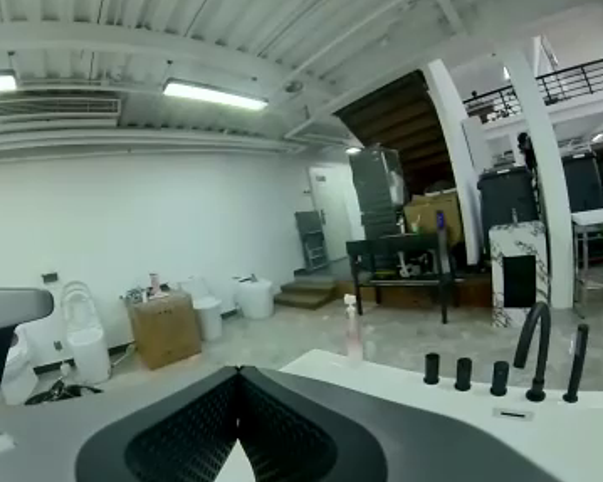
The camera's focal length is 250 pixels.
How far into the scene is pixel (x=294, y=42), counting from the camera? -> approximately 2.13 m
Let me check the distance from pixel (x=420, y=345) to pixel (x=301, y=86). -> approximately 2.64 m
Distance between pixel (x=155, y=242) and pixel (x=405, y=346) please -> approximately 2.91 m
